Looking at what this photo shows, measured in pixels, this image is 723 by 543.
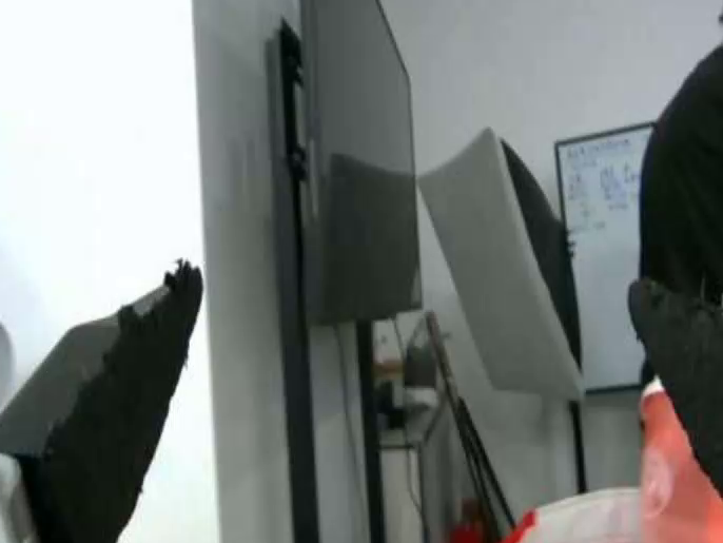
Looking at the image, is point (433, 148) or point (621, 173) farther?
point (433, 148)

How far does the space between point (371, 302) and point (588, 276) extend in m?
1.98

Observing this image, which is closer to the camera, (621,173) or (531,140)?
(621,173)

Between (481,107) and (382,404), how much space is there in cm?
155.2

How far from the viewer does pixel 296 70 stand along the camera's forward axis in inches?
38.86

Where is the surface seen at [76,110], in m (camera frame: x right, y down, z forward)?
(-0.495, -0.211, 0.909)

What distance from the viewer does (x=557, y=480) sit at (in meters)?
2.87

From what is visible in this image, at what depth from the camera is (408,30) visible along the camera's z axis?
10.444 feet

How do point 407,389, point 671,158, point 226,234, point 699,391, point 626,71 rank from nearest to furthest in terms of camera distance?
point 699,391, point 226,234, point 671,158, point 407,389, point 626,71

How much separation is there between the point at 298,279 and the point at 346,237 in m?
0.11

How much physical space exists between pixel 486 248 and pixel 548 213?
0.781 feet

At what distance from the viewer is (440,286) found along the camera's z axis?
3101 millimetres

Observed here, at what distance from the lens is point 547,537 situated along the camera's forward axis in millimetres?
330

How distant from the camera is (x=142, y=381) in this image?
0.10m

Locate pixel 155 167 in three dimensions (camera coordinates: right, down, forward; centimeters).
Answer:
(-34.0, -13.0, 86.3)

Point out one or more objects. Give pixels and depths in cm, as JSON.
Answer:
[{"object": "cup", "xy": [682, 521], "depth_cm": 29.6}]

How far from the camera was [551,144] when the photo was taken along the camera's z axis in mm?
2834

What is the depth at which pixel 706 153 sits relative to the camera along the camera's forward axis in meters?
0.98
